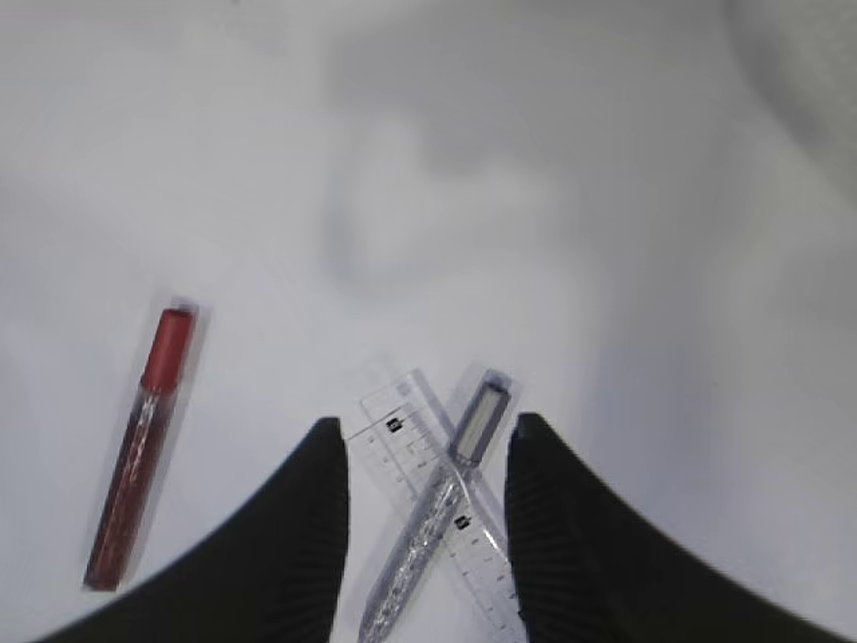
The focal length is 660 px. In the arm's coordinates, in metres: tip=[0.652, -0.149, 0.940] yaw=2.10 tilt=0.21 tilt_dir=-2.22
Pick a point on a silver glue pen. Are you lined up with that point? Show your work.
Silver glue pen: pixel (433, 515)
Spot straight below the gripper: (447, 279)
Gap right in the picture ≈ -0.005 m
Gap up in the picture ≈ -0.091 m
Picture right, in the arm's axes = (cos(yaw), sin(yaw)) = (cos(2.10), sin(2.10)) = (-0.505, 0.863)
Picture up, in the arm's axes = (-sin(yaw), cos(yaw)) = (-0.863, -0.505)
Move = gap right × picture right + gap up × picture up = -0.005 × (-0.505, 0.863) + (-0.091) × (-0.863, -0.505) = (0.081, 0.042) m
Goal = tip + move = (0.652, -0.149) + (0.081, 0.042) = (0.733, -0.107) m
Distance to move = √(0.081² + 0.042²) = 0.091 m
Lined up (within 0.02 m)? 0.091 ≥ 0.02, so no
